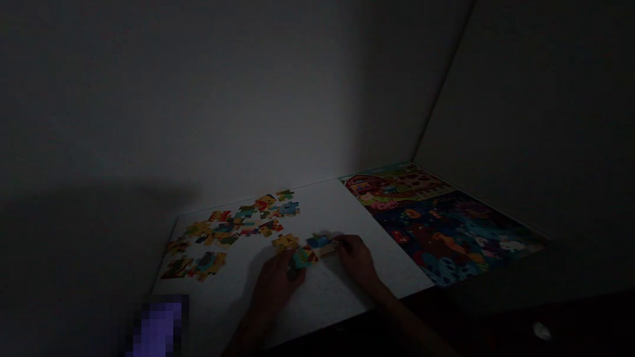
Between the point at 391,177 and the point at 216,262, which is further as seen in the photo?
the point at 391,177

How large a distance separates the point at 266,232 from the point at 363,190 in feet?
1.159

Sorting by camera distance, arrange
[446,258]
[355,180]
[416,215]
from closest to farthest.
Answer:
[446,258] < [416,215] < [355,180]

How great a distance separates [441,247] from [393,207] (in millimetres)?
164

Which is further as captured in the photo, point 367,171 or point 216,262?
point 367,171

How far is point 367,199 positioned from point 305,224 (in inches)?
8.81

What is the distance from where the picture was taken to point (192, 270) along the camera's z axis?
0.445 m

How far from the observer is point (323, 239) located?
0.487 meters

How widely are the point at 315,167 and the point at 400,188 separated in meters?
0.307

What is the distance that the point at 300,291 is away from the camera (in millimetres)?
383

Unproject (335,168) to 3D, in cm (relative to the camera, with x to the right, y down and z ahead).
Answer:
(6.9, -4.9, 70.0)

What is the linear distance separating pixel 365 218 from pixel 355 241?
13.1cm

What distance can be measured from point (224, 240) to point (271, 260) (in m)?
0.188

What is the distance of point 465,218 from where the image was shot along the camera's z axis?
1.725 feet

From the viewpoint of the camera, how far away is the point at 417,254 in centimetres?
44.8

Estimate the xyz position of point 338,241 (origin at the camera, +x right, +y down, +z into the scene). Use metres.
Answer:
(0.050, 0.203, 0.458)

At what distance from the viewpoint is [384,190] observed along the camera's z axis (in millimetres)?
635

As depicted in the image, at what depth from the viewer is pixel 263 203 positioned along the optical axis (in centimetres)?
62.4

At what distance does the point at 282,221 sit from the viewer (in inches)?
21.84

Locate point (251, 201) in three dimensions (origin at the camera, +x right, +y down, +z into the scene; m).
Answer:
(-0.233, 0.107, 0.640)

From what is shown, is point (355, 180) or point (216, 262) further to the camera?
point (355, 180)

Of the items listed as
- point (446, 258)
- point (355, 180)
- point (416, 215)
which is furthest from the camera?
point (355, 180)

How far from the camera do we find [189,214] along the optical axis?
2.010 feet
